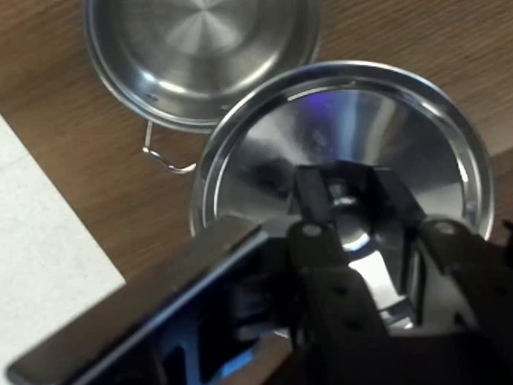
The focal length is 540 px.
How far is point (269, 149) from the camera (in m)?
0.18
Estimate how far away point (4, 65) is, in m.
0.26
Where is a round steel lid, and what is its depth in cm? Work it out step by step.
Position in the image: (361, 112)
Endpoints: (206, 147), (485, 150)
Size in pixels = sqrt((485 - 206)^2 + (150 - 147)^2) = 279 px
Actual size ≈ 9.3 cm
Distance from the camera = focal length * actual size / size in pixels = 540 * 9.3 / 279 = 18.0 cm
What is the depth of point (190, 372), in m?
0.10
